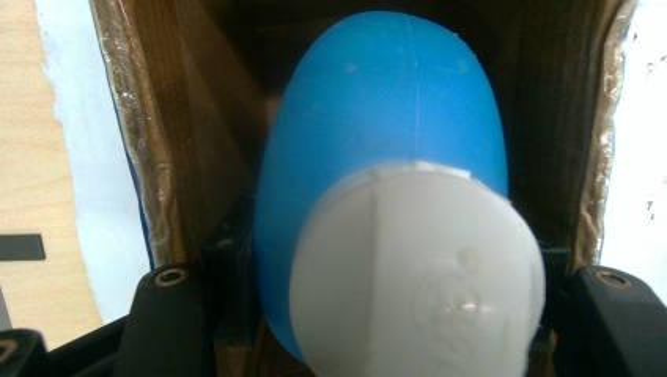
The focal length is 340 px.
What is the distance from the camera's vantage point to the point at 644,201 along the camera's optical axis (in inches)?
9.94

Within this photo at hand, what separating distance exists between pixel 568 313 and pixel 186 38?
112mm

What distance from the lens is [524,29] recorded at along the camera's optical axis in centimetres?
9.2

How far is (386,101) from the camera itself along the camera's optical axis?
7.1cm

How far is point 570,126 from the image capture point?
0.250ft

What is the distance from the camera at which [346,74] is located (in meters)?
0.074

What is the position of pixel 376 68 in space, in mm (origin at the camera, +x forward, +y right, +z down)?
(73, 9, -26)

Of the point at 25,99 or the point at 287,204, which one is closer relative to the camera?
the point at 287,204

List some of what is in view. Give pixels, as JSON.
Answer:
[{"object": "white cap", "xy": [386, 175]}]

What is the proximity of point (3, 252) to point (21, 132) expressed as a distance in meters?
0.094

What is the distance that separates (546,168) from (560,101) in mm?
20

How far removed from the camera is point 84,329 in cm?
27.0

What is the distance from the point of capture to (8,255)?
0.836 feet

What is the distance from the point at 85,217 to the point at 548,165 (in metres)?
0.275

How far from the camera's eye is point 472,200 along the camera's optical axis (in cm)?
6.0

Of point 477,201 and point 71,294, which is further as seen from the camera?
point 71,294

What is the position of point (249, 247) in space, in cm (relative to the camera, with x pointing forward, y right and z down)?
(7.7, -1.9, 1.3)

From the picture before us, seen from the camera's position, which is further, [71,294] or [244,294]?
[71,294]
